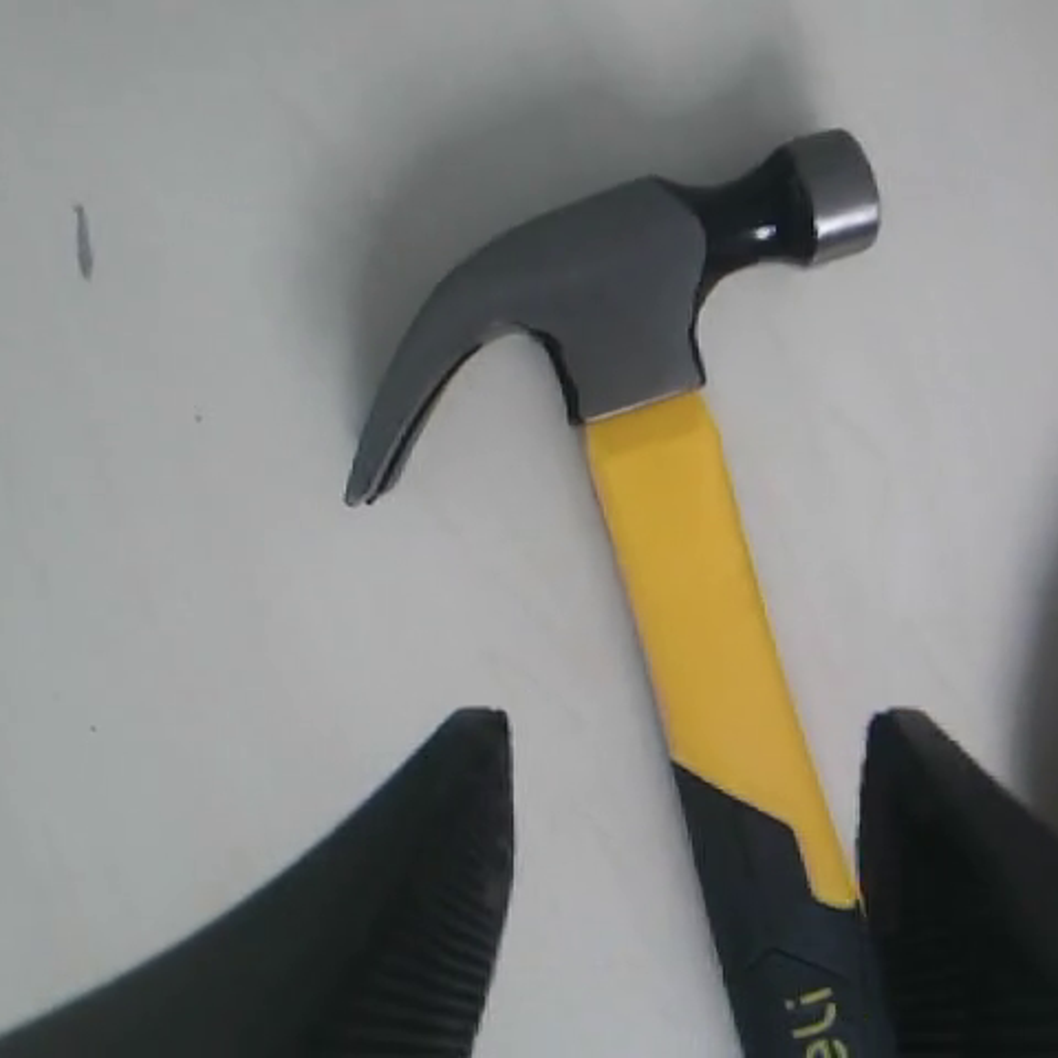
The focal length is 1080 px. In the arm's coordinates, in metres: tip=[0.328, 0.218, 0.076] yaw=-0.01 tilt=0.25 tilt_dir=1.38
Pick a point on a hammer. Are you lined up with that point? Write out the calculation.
Hammer: pixel (688, 598)
Spot straight below the gripper: (654, 612)
Gap right in the picture ~ 0.006 m
Gap up in the picture ~ 0.002 m
Picture right, in the arm's axes = (cos(yaw), sin(yaw)) = (cos(-0.01), sin(-0.01)) = (1.000, -0.010)
Picture up, in the arm's axes = (-sin(yaw), cos(yaw)) = (0.010, 1.000)
Move = gap right * picture right + gap up * picture up = 0.006 * (1.000, -0.010) + 0.002 * (0.010, 1.000) = (0.006, 0.002) m
Goal = tip + move = (0.328, 0.218) + (0.006, 0.002) = (0.334, 0.220) m
Length of the move = sqrt(0.006**2 + 0.002**2) = 0.006 m
Lined up (within 0.02 m)? 0.006 < 0.02, so yes
